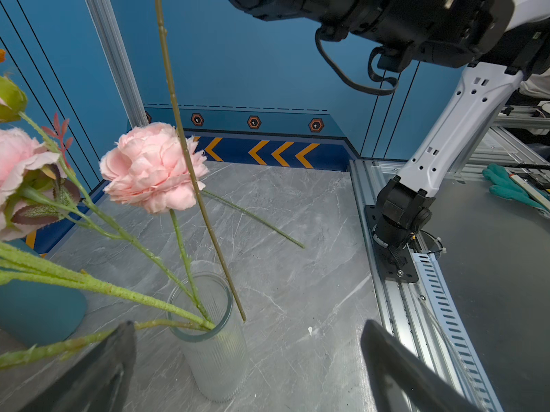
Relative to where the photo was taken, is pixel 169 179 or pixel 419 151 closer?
pixel 169 179

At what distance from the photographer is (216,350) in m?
0.23

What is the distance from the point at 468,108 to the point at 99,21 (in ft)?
2.82

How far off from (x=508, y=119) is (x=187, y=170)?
1.33 meters

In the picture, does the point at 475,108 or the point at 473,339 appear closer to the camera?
the point at 475,108

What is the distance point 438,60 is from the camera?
0.724 feet

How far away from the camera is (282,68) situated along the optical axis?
64.4 cm

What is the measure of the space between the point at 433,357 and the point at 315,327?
18.4cm

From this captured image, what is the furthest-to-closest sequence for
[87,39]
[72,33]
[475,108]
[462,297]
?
[87,39] > [72,33] > [462,297] > [475,108]

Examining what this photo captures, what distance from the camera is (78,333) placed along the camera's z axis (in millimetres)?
375

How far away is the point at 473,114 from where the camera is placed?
0.38 meters

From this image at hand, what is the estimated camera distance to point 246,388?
0.35 meters

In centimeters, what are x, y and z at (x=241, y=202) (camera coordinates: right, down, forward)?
(-9.7, -0.9, 63.1)

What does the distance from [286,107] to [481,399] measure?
688 millimetres

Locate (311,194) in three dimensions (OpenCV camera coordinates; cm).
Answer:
(9.8, -3.2, 66.9)

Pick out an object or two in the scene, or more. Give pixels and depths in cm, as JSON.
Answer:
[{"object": "blue vase", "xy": [24, 313], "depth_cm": 29.9}]

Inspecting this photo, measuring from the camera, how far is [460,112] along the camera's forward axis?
39.0cm

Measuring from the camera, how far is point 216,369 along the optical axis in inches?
10.36
